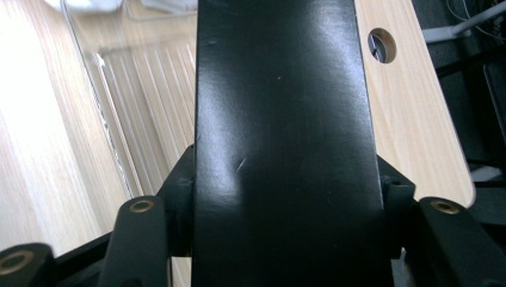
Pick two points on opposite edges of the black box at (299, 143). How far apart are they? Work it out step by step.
Physical size ≈ 5.2 cm
Opposite edges: (196, 143), (374, 143)
Apparent size = 374 − 196 = 178 px
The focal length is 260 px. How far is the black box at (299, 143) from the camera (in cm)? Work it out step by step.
Depth = focal length × physical size / apparent size = 260 × 5.2 / 178 = 7.6 cm
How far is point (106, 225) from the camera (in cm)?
21.4
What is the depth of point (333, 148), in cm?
7.6
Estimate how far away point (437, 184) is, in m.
0.350
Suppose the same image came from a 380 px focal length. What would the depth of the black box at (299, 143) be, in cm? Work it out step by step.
Depth = focal length × physical size / apparent size = 380 × 5.2 / 178 = 11.1 cm
